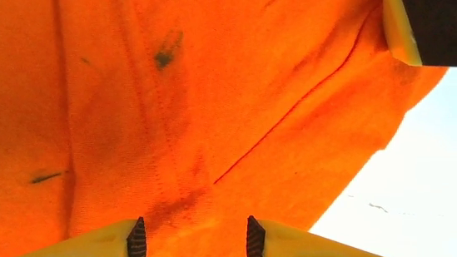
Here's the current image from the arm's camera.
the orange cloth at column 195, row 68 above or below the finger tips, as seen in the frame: above
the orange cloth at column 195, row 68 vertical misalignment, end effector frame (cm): 3 up
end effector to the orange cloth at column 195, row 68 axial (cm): 5
